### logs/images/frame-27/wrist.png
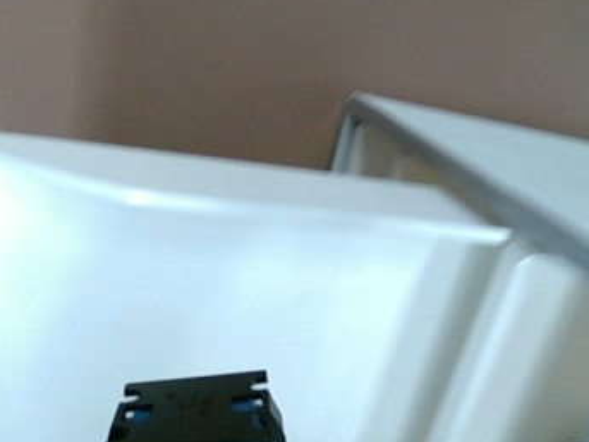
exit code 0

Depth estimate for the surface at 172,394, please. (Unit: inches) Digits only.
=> 5.7
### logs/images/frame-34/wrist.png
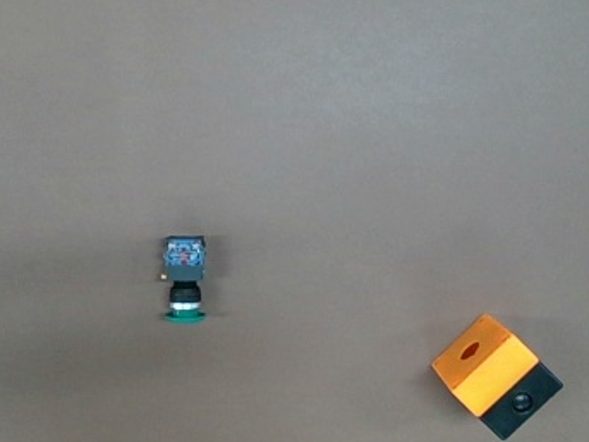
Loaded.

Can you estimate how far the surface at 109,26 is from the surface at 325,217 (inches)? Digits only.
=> 10.3
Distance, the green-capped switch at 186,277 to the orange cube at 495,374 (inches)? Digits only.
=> 11.0
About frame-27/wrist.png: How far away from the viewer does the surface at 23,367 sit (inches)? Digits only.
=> 11.5
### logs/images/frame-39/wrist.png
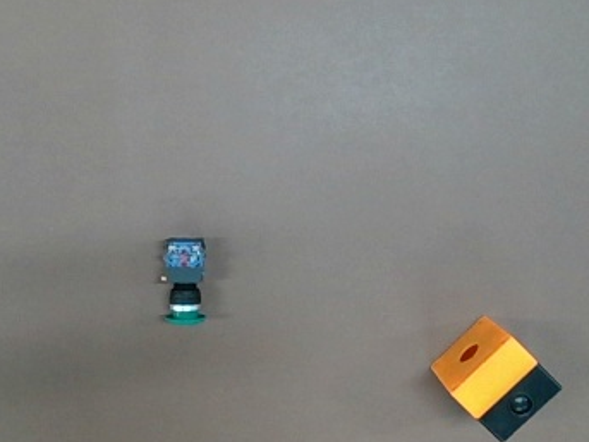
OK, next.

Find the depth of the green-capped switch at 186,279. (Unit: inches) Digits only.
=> 23.5
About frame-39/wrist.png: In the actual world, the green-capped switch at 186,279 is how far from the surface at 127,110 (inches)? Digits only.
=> 6.4
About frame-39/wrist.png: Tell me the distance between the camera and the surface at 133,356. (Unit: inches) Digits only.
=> 24.9
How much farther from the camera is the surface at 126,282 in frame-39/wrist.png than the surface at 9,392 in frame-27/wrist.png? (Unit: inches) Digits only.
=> 12.9
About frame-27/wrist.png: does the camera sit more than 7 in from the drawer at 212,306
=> yes
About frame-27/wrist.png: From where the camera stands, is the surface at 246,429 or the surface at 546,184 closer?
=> surface at 246,429
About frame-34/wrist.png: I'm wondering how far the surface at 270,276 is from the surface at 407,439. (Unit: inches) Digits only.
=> 8.4
